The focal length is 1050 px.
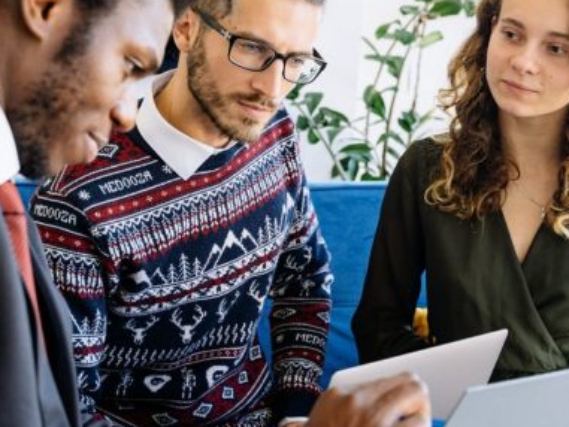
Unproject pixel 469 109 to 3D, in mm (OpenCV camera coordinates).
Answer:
(331, -186, 1876)

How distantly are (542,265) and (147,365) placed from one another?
2.24 ft

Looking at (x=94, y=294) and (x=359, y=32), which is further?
(x=359, y=32)

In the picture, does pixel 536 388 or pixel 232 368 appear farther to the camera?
pixel 232 368

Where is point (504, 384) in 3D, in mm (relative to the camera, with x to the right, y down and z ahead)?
(205, 159, 973)

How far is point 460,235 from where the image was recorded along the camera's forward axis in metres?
1.78

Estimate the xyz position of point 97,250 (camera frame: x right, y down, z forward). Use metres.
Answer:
(-0.27, 0.05, 1.49)

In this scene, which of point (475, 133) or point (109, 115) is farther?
point (475, 133)

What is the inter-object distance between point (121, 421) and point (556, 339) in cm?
73

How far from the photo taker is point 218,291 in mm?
1628

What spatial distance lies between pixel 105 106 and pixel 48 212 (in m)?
0.53

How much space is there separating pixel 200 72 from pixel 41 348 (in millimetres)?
705

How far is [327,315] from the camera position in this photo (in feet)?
6.02

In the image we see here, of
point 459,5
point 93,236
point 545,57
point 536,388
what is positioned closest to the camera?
point 536,388

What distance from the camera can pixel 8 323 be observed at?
2.81 feet

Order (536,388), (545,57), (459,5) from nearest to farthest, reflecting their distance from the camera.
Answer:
(536,388), (545,57), (459,5)

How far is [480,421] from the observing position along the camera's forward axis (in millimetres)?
1004

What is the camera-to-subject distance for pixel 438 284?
5.86 feet

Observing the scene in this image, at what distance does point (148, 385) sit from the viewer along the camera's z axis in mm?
1613

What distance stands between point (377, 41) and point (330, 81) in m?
0.42

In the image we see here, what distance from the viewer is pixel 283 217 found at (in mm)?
1734

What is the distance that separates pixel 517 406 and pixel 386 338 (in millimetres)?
791

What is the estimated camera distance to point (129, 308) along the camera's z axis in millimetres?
1548
